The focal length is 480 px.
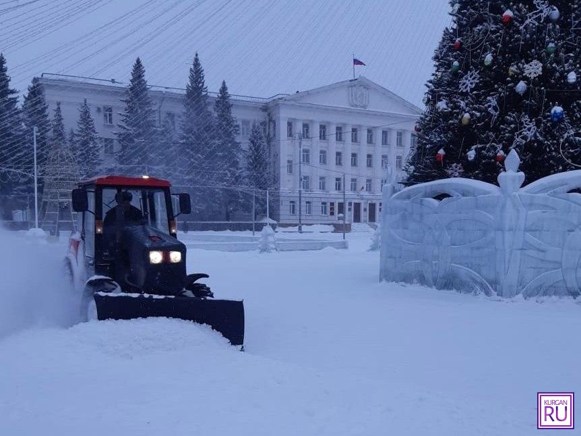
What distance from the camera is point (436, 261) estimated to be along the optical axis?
1082cm

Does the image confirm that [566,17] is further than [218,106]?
No

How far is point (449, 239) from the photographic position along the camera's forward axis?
34.4ft

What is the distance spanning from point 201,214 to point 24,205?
1640 cm

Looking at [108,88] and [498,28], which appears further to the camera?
[108,88]

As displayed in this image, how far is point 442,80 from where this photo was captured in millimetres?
12539

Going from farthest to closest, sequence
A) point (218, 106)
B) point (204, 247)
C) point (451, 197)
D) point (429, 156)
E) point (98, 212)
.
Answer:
point (218, 106)
point (204, 247)
point (429, 156)
point (451, 197)
point (98, 212)

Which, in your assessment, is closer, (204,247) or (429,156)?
(429,156)

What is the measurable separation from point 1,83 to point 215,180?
19.9m

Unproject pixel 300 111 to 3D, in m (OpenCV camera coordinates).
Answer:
(1.29, -13.09, 58.81)

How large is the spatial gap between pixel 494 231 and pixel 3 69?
44.5 meters

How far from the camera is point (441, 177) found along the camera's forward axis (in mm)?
12539

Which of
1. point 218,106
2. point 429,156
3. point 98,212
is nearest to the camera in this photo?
point 98,212

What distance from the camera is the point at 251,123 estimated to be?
5988 centimetres

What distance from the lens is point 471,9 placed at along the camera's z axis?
11.9m

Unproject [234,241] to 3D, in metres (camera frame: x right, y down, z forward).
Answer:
(-3.47, 1.49, 29.78)

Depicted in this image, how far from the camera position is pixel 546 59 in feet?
34.9

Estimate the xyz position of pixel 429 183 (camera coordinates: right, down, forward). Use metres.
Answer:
(3.24, -0.81, 11.09)

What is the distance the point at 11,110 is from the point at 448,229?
40.9 metres

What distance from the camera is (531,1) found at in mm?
11195

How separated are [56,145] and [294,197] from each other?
26773 mm

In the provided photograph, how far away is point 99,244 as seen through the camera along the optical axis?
716cm

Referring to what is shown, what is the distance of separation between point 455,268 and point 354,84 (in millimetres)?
54251
